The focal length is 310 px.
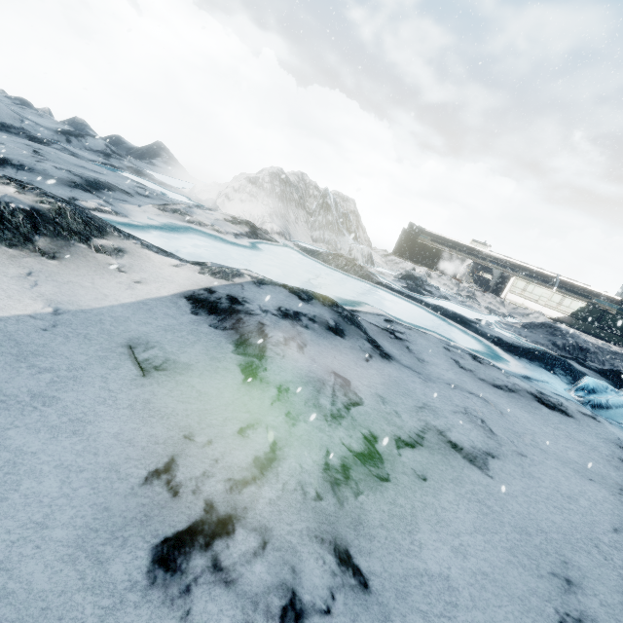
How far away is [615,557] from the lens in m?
4.03

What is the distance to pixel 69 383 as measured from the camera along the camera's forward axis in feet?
11.6

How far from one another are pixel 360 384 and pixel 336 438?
1730mm

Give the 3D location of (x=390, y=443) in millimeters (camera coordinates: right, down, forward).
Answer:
(1128, 1876, 4430)

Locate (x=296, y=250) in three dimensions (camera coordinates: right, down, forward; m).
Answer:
(-1.03, -4.15, 21.23)

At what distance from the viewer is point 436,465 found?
4.46 m

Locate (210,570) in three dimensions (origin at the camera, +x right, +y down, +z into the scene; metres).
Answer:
(-0.73, 1.88, 2.26)

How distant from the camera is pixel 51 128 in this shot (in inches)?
1267

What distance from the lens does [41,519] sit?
2.30m

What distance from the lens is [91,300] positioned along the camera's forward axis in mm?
5082

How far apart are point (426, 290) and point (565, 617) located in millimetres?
23532

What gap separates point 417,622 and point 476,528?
5.46 feet

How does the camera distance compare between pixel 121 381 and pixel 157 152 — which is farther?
pixel 157 152

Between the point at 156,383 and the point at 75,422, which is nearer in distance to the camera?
the point at 75,422

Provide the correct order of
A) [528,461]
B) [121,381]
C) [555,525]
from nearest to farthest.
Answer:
[121,381], [555,525], [528,461]

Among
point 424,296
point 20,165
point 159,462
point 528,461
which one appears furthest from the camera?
point 424,296

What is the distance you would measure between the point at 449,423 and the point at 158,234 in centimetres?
1258

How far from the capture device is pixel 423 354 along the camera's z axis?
929 centimetres

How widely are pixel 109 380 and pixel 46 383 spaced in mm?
591

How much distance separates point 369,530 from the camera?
310 cm

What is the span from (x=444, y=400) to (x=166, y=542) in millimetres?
5675

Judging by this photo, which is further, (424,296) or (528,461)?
(424,296)

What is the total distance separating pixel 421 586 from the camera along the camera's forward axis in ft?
9.23
